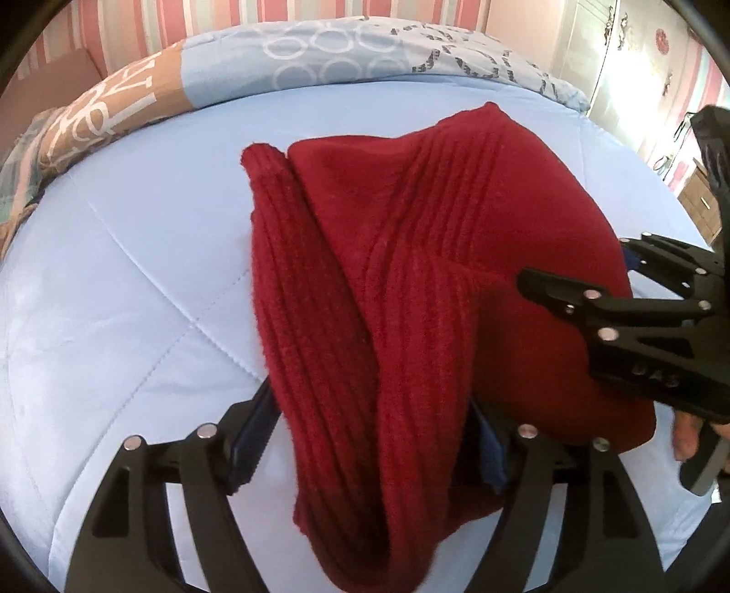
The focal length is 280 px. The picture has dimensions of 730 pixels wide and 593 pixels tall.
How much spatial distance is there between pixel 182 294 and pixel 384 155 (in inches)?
6.73

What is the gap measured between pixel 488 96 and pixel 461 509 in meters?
0.75

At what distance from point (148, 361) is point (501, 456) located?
0.21 metres

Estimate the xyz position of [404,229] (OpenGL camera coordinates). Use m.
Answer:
(0.017, 0.031, -0.121)

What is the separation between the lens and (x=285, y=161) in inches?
5.80

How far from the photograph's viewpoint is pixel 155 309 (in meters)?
0.17

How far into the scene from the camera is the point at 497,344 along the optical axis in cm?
10.8

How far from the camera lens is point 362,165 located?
14.3cm

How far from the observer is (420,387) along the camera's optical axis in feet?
0.28

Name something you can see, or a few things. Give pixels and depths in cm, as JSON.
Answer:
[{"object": "bed", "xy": [137, 283], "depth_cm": 18.3}]

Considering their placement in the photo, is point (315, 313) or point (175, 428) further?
point (175, 428)

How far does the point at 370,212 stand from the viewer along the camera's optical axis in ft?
0.41

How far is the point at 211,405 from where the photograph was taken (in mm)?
139

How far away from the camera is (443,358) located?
0.09m

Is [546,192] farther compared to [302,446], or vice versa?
[546,192]

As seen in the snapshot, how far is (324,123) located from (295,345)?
0.36 meters

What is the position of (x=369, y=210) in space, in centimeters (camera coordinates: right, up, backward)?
(0.2, 4.1, -12.7)

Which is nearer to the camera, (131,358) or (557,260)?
(557,260)
